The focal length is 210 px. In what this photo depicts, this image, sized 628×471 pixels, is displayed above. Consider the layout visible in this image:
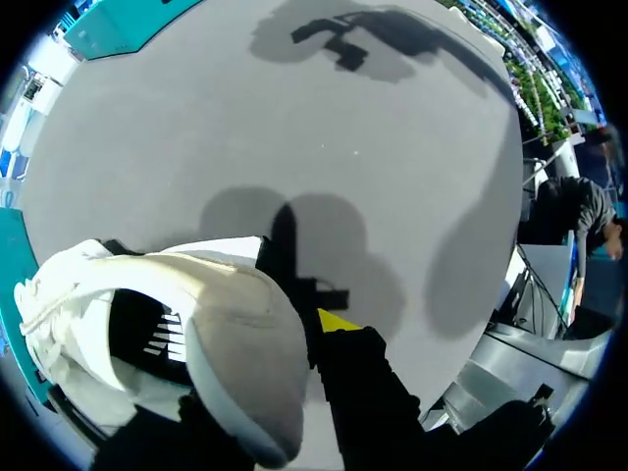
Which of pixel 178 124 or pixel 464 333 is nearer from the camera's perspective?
pixel 178 124

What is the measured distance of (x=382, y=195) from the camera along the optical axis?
0.513 feet

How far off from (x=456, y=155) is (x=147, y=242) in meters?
0.308

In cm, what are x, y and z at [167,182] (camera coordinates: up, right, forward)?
(4.4, -11.7, 14.2)

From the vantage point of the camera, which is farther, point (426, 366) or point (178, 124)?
point (426, 366)

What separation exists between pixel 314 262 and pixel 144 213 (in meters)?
0.152

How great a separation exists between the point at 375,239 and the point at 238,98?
0.549 ft

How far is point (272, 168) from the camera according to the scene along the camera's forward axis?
5.88 inches

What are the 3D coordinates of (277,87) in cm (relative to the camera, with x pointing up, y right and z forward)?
(13.0, -2.6, 14.9)

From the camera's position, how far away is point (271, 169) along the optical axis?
5.88 inches

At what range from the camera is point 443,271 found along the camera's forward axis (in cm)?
16.2

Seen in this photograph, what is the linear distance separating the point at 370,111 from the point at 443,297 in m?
0.186

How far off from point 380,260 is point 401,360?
0.108 m

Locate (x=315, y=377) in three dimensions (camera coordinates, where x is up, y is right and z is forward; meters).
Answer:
(-0.126, 0.008, 0.152)

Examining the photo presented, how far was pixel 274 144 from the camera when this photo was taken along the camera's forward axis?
0.490ft

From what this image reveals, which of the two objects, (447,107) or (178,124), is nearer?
(178,124)

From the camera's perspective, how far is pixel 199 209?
5.70 inches

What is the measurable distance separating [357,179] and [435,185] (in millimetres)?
78

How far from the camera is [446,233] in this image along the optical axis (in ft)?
0.531

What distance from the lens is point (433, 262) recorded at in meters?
0.161

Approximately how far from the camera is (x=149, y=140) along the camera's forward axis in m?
0.139
